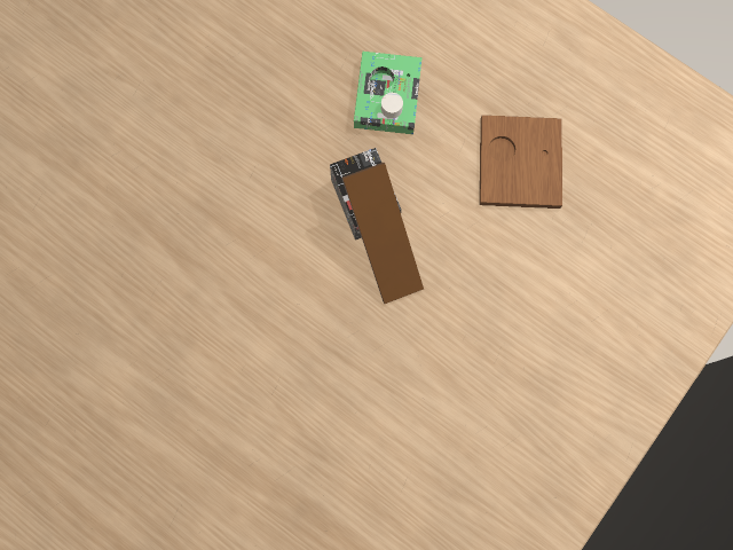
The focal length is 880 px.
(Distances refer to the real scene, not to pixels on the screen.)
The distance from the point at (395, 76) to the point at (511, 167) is 17.0 cm.
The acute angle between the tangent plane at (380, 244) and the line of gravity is 56 deg.
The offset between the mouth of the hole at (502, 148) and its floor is 0.7 cm.
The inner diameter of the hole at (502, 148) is 3.1 cm.
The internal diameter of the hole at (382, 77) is 2.8 cm.
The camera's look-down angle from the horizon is 77 deg.
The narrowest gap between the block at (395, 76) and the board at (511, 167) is 7.6 cm.
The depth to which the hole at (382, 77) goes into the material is 1.6 cm.
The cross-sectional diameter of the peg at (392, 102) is 2.4 cm.
